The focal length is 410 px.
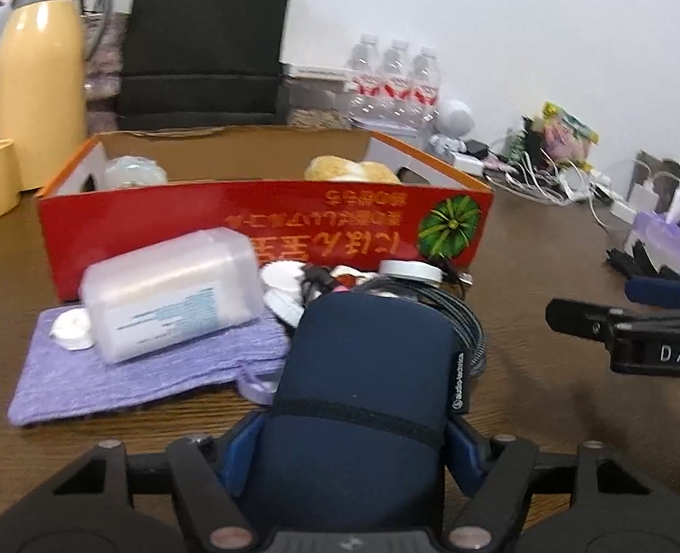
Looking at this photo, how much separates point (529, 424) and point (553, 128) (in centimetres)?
87.9

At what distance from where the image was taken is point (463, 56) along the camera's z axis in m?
0.74

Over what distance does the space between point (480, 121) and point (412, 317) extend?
820 millimetres

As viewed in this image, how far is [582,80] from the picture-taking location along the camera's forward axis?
81.9 centimetres

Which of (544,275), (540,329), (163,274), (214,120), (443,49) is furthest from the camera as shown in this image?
(443,49)

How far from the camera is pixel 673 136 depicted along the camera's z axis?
0.98 meters

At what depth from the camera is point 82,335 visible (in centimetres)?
18.2

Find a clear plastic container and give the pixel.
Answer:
[171, 294]

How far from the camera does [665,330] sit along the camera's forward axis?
0.12 m

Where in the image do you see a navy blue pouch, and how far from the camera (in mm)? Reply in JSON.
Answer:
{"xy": [368, 387], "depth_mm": 128}

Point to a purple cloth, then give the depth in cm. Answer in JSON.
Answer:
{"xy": [144, 371], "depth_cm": 16.7}

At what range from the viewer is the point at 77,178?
266 mm

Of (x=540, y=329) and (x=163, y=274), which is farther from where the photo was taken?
(x=540, y=329)

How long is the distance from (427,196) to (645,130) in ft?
3.83

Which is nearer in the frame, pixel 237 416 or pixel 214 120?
pixel 237 416

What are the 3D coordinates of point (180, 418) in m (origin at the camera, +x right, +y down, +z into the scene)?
(-0.071, 0.061, 0.162)

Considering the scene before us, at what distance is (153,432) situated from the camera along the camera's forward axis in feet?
0.50

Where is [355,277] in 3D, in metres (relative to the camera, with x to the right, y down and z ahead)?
(0.010, 0.001, 0.264)

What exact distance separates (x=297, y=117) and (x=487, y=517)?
64.3cm

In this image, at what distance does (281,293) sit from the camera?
22.3 centimetres

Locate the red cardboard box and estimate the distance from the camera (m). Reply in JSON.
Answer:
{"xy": [264, 240], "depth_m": 0.256}
